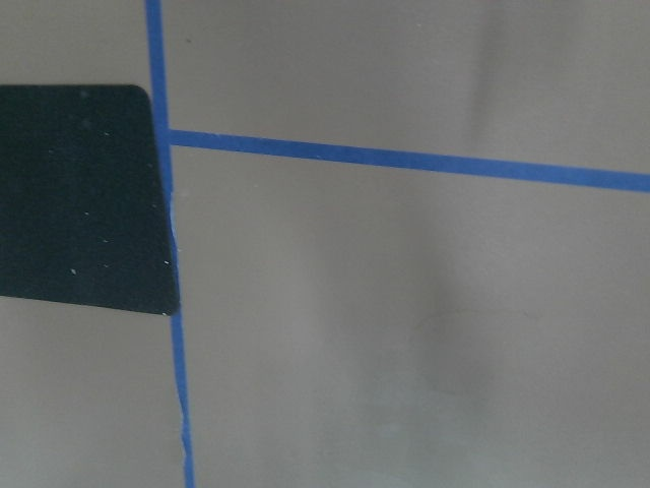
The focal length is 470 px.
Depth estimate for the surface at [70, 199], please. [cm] 32.9
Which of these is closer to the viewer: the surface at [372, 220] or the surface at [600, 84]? surface at [600, 84]
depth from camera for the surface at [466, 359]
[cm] 31.6
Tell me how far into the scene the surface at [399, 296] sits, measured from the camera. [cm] 30.7
